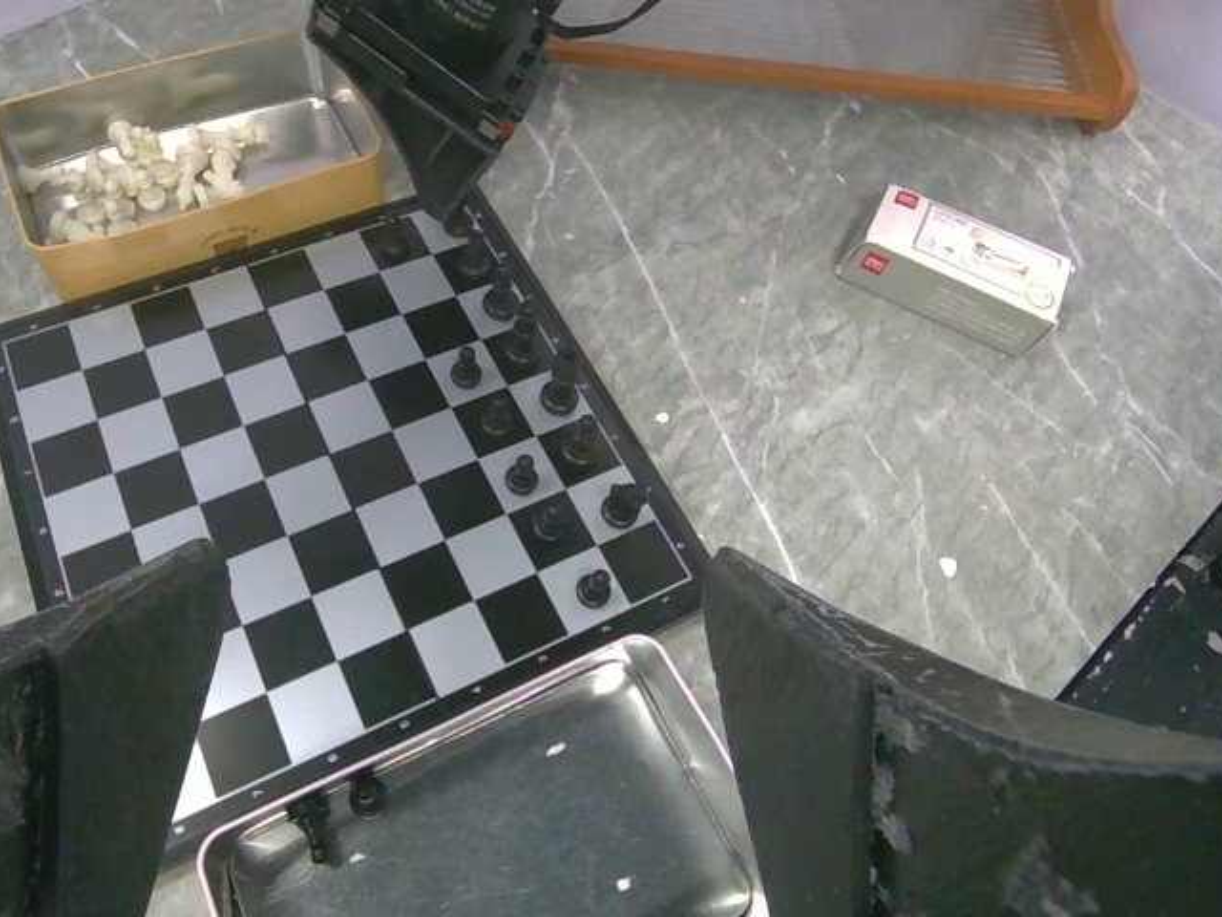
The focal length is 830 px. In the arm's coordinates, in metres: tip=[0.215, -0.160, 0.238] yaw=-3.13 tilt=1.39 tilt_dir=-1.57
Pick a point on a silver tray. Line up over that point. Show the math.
Silver tray: at (587, 822)
Going straight down, the gripper lands at: (446, 764)
Error right in the picture ≈ 0.060 m
Error up in the picture ≈ -0.022 m
Picture right, in the arm's axes = (cos(yaw), sin(yaw)) = (cos(-3.13), sin(-3.13)) = (-1.000, -0.012)
Picture up, in the arm's axes = (-sin(yaw), cos(yaw)) = (0.012, -1.000)
Move = error right · picture right + error up · picture up = 0.060 · (-1.000, -0.012) + (-0.022) · (0.012, -1.000) = (-0.060, 0.021) m
Target = tip + move = (0.215, -0.160) + (-0.060, 0.021) = (0.155, -0.139) m
Length of the move = √((-0.060)² + 0.021²) = 0.064 m
Lined up to begin with (within 0.02 m)? 0.064 ≥ 0.02, so no
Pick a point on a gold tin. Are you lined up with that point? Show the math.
Gold tin: at (243, 207)
Going straight down, the gripper lands at: (446, 764)
Error right in the picture ≈ -0.118 m
Error up in the picture ≈ 0.268 m
Picture right, in the arm's axes = (cos(yaw), sin(yaw)) = (cos(-3.13), sin(-3.13)) = (-1.000, -0.012)
Picture up, in the arm's axes = (-sin(yaw), cos(yaw)) = (0.012, -1.000)
Move = error right · picture right + error up · picture up = -0.118 · (-1.000, -0.012) + 0.268 · (0.012, -1.000) = (0.121, -0.267) m
Target = tip + move = (0.215, -0.160) + (0.121, -0.267) = (0.336, -0.427) m
Length of the move = √(0.121² + (-0.267)²) = 0.293 m
Lined up (within 0.02 m)? 0.293 ≥ 0.02, so no
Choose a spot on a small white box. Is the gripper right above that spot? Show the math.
Small white box: at (953, 268)
Going straight down, the gripper lands at: (446, 764)
Error right in the picture ≈ 0.269 m
Error up in the picture ≈ 0.260 m
Picture right, in the arm's axes = (cos(yaw), sin(yaw)) = (cos(-3.13), sin(-3.13)) = (-1.000, -0.012)
Picture up, in the arm's axes = (-sin(yaw), cos(yaw)) = (0.012, -1.000)
Move = error right · picture right + error up · picture up = 0.269 · (-1.000, -0.012) + 0.260 · (0.012, -1.000) = (-0.266, -0.263) m
Target = tip + move = (0.215, -0.160) + (-0.266, -0.263) = (-0.051, -0.423) m
Length of the move = √((-0.266)² + (-0.263)²) = 0.374 m
Lined up (within 0.02 m)? 0.374 ≥ 0.02, so no
